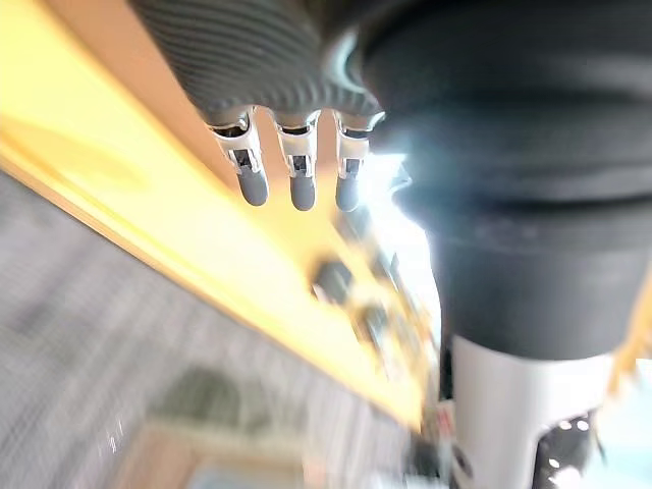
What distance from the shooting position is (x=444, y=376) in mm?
71

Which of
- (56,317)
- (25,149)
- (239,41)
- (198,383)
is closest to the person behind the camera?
(239,41)

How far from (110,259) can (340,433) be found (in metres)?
0.984

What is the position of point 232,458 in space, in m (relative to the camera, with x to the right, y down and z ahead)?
(-0.170, 0.339, 0.517)

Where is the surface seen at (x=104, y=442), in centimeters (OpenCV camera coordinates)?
(-39.6, 32.1, 52.9)

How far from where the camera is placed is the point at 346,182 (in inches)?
6.72

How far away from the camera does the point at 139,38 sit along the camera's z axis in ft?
1.076

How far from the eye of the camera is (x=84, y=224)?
20.11 inches

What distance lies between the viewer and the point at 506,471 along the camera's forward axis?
2.39 inches

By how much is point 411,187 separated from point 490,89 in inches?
0.89

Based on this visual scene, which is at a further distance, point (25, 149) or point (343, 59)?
point (25, 149)

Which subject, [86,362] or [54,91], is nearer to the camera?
[54,91]

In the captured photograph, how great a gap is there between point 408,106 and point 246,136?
0.091 metres

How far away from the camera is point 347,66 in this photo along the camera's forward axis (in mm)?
73

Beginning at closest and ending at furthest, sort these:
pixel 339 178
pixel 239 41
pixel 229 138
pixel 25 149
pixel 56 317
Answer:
pixel 239 41
pixel 229 138
pixel 339 178
pixel 25 149
pixel 56 317

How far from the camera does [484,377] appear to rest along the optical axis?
0.060m

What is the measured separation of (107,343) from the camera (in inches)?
21.13

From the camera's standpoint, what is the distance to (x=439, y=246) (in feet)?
0.200

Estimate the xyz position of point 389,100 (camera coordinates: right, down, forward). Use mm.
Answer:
(11, -31, 62)

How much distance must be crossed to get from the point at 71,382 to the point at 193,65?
622 millimetres

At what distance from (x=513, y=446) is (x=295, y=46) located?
0.093 metres

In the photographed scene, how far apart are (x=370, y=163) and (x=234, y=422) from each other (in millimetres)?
793

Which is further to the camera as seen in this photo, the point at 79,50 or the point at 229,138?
the point at 79,50
